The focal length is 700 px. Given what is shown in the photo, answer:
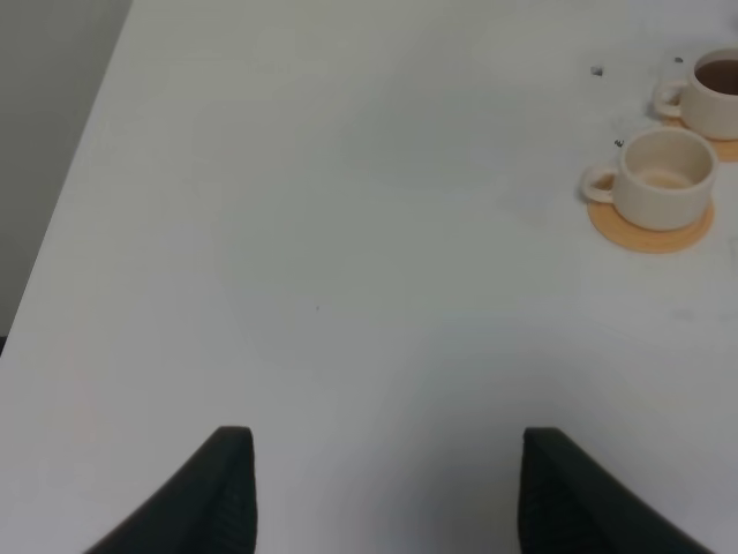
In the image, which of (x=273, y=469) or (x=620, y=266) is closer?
(x=273, y=469)

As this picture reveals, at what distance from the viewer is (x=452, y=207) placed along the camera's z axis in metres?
0.435

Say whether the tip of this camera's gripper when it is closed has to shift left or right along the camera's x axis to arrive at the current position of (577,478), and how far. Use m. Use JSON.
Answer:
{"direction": "right", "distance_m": 0.025}

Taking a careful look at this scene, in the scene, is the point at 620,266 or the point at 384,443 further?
the point at 620,266

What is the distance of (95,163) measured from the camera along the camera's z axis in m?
0.505

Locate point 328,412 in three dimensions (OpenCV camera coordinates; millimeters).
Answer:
(-25, 69, 365)

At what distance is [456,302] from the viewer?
0.394 m

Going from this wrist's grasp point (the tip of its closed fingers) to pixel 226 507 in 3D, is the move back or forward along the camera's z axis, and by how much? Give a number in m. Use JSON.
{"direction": "back", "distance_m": 0.023}

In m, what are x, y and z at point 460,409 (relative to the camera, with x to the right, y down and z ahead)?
(0.043, 0.066, 0.357)

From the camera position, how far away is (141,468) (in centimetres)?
36.1

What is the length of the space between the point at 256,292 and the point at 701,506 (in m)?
0.256

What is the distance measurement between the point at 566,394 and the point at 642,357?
1.75 inches

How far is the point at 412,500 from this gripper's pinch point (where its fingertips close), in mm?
222

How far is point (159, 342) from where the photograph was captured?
1.331 ft

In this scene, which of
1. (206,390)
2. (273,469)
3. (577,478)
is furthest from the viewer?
(206,390)

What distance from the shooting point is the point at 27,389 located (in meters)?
0.399

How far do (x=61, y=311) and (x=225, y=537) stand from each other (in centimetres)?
37.1

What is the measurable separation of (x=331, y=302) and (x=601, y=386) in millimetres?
153

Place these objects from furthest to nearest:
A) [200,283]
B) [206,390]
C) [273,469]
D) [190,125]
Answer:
[190,125] > [200,283] > [206,390] > [273,469]

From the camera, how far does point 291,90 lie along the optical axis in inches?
20.49

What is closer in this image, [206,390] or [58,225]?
[206,390]

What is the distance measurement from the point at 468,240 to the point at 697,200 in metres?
0.124

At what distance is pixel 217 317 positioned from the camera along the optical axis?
0.410 metres

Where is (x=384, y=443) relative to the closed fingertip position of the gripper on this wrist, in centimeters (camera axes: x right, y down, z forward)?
(0.1, 5.2, 22.7)

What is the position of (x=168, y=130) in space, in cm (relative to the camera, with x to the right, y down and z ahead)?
(-15.0, -10.9, 51.3)

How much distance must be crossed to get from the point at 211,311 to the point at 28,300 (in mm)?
121

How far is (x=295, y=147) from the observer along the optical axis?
0.484 metres
